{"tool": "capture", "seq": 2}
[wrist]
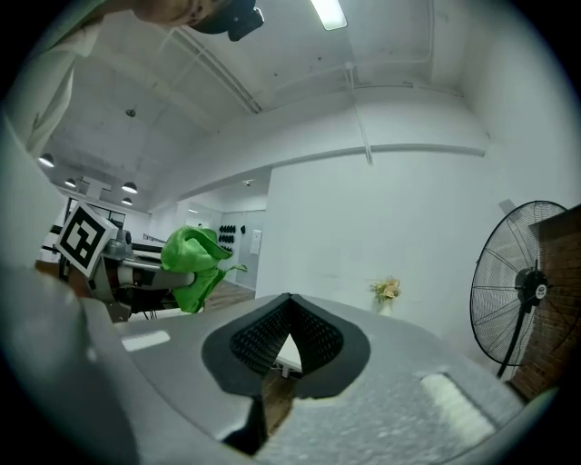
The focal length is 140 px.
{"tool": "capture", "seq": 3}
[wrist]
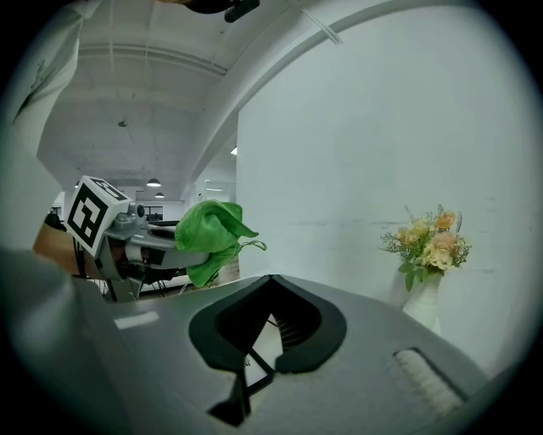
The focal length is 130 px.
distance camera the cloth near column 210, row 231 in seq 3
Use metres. 0.13
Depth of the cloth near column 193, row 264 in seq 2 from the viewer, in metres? 0.15
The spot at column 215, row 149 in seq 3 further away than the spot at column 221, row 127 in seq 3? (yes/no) yes
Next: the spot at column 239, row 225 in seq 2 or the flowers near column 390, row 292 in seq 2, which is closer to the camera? flowers near column 390, row 292 in seq 2
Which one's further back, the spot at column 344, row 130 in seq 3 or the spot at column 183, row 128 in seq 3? spot at column 183, row 128 in seq 3
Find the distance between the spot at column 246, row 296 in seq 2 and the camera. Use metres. 2.96
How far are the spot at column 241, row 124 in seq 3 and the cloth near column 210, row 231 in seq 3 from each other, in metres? 1.23
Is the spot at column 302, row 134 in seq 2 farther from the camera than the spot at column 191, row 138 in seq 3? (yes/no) no
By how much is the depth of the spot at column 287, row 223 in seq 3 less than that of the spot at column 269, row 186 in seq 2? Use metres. 0.80
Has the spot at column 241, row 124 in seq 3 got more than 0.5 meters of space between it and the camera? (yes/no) yes
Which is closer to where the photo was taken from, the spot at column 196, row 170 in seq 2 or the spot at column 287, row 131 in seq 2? spot at column 287, row 131 in seq 2
